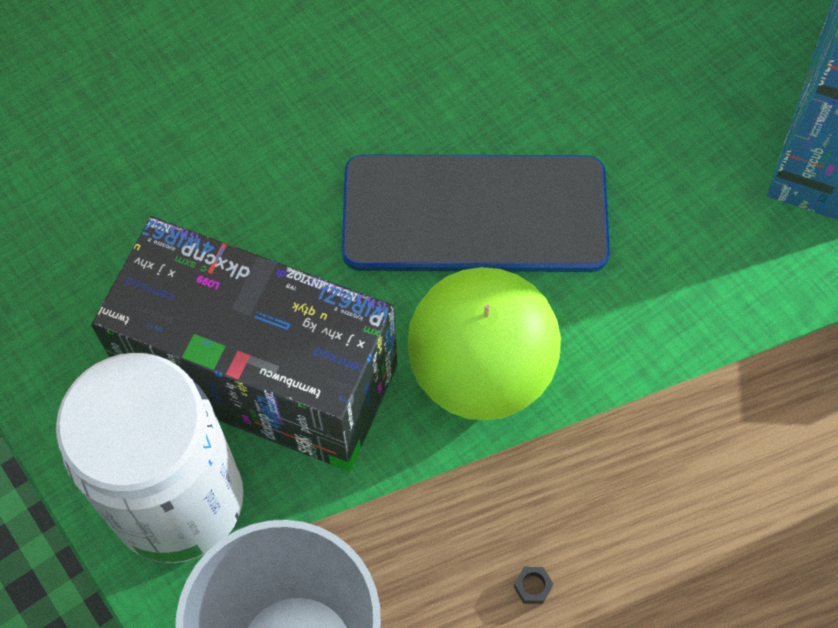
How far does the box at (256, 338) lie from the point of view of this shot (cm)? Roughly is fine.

61

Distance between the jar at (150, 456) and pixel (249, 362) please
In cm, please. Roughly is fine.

8

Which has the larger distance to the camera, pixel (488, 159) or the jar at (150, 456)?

pixel (488, 159)

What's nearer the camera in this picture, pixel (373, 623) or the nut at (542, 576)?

pixel (373, 623)

